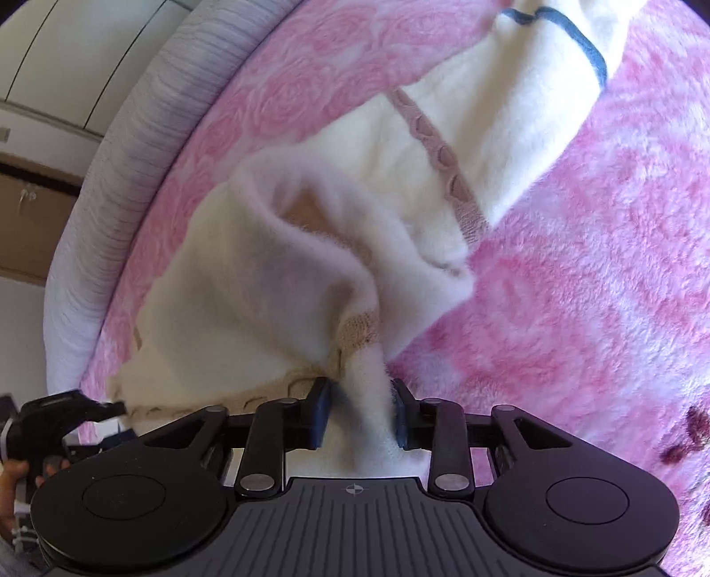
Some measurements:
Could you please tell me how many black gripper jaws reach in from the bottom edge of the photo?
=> There are two black gripper jaws at the bottom edge.
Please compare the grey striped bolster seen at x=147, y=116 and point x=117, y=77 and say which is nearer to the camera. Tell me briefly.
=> The grey striped bolster seen at x=147, y=116 is closest.
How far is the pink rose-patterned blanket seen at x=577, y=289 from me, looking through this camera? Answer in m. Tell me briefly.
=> I'd estimate 0.136 meters.
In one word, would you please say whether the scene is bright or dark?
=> Bright
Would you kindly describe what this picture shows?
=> A black gripper is over a crumpled cream knitted garment lying on a fluffy pink surface, with a pale ribbed roll along one side and another black gripper and part of a hand at the left edge.
